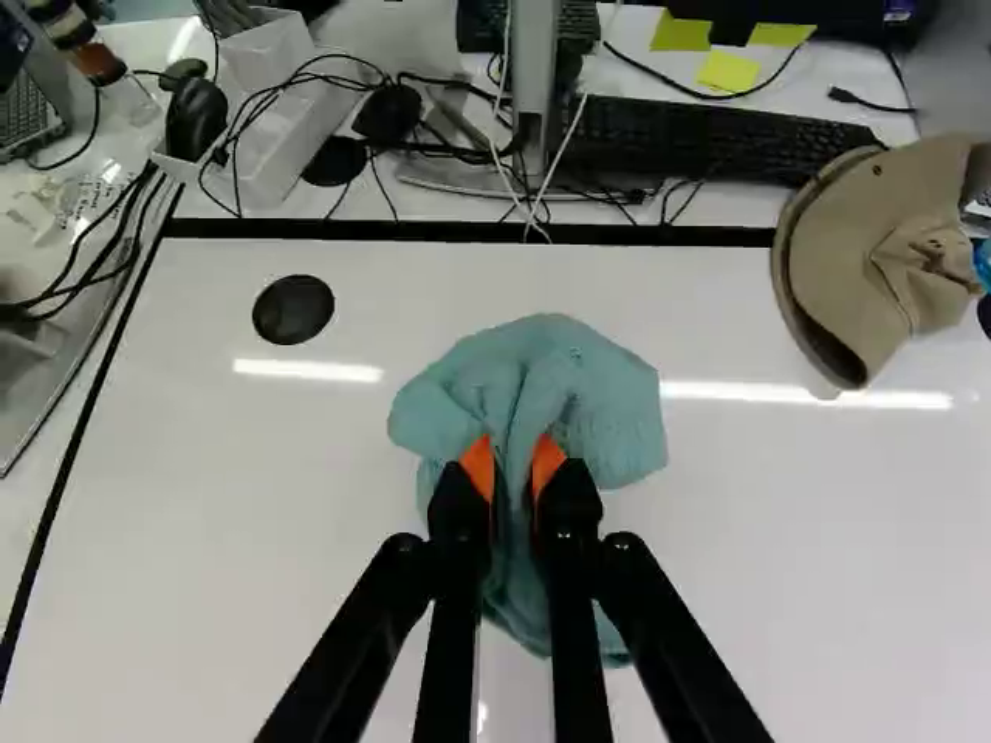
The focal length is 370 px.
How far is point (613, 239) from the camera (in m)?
0.444
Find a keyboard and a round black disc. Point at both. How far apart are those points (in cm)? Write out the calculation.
Keyboard: pixel (624, 135), depth ≈ 45.2 cm
Round black disc: pixel (294, 308), depth ≈ 40.5 cm
Difference in the image plane ≈ 43.8 cm
Depth difference = 45.2 - 40.5 = 4.7 cm
Straight-line distance = sqrt(difference in the image plane^2 + depth difference^2) = sqrt(43.8^2 + 4.7^2) = 44.1 cm
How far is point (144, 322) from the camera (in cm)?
39.8
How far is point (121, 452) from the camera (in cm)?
35.2
